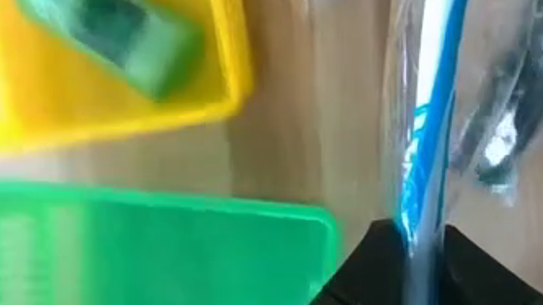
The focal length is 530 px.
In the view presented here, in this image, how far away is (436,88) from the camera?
0.09 m

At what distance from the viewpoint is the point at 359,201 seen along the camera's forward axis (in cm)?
23.9

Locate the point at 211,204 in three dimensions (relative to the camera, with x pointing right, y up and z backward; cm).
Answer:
(-2.7, -2.5, -26.2)

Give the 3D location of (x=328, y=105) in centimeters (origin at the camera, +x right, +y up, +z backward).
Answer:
(2.7, 2.1, -24.1)

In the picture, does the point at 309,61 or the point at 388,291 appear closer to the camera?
the point at 388,291

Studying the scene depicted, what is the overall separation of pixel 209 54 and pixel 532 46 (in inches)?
5.72

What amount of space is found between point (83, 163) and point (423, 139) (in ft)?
0.74

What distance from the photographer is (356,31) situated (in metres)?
0.23

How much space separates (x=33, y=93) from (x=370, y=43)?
171mm

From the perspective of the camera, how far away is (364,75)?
235mm

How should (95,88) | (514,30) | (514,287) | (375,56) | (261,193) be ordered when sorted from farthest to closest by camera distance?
1. (95,88)
2. (261,193)
3. (375,56)
4. (514,30)
5. (514,287)

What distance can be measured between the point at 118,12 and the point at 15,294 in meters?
0.13

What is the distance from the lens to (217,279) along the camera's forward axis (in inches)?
10.32

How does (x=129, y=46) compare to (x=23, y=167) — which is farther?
(x=23, y=167)

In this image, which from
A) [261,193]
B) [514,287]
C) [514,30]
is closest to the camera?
[514,287]

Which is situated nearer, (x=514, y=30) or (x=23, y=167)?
(x=514, y=30)

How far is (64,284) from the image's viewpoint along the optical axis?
0.888 feet

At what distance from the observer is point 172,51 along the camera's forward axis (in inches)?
9.29

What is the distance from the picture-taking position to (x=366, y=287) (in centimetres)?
7.4

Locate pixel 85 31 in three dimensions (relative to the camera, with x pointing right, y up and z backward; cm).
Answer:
(-7.7, 5.1, -24.3)

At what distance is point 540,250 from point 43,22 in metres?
0.24

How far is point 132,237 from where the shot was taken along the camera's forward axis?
272 mm

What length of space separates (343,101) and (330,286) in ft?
0.56
